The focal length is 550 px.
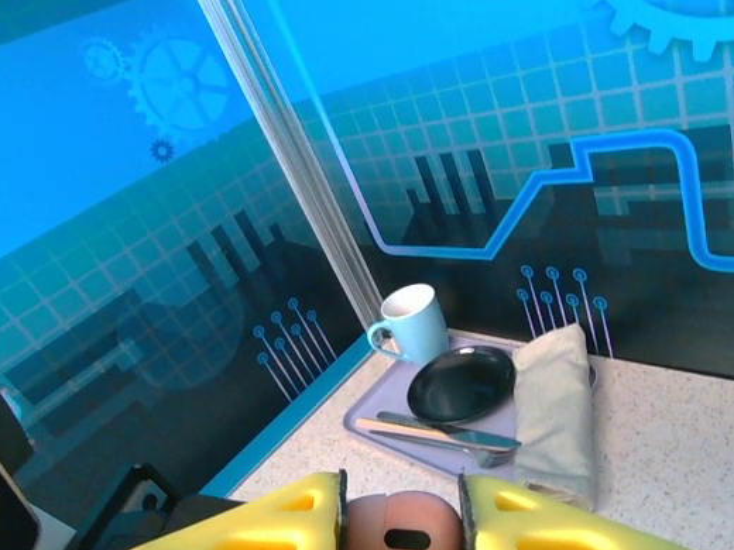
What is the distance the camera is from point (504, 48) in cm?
56.3

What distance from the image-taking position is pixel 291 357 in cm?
91.0

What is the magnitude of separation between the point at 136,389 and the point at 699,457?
68.0cm

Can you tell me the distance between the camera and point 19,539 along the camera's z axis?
130 mm

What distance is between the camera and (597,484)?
541 mm

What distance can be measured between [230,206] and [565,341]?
1.663 feet

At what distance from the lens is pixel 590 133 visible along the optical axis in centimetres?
54.9

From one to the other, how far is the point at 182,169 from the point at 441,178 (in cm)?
35.4

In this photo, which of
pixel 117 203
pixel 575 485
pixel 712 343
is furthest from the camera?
pixel 117 203

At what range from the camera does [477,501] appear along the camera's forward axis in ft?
0.248

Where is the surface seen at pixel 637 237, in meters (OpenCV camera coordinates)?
(0.288, -0.040, 0.575)

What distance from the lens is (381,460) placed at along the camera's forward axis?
700 mm

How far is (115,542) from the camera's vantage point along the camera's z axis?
0.156 metres

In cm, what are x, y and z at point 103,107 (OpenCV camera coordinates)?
(-32.7, -20.7, 71.1)

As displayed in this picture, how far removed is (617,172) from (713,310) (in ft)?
0.592

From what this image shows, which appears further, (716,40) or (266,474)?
(266,474)

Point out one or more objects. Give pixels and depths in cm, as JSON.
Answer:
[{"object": "earbud", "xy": [398, 539], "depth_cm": 8.4}]

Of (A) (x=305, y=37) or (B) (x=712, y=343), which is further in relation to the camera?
(A) (x=305, y=37)
